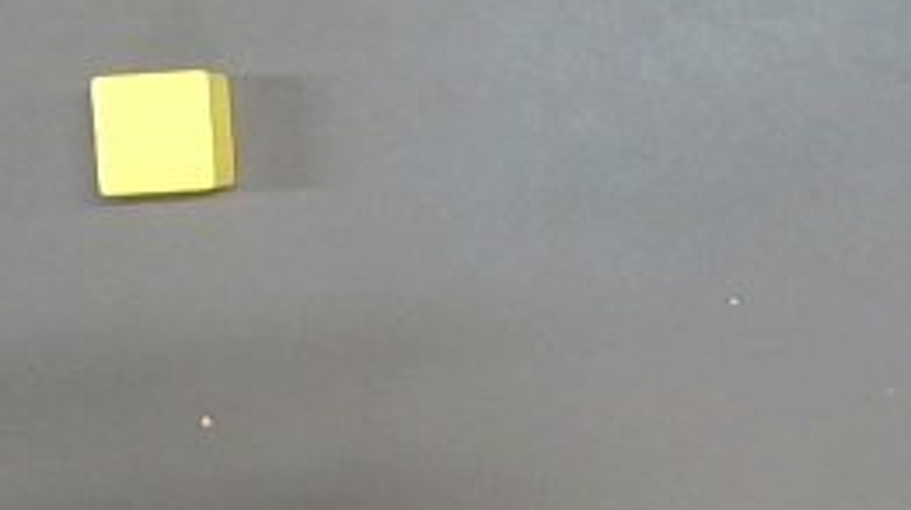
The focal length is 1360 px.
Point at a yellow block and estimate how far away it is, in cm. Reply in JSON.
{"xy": [162, 124], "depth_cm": 55.9}
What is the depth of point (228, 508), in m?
0.62
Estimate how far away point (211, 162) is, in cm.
56.0
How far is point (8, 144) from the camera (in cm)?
61.2
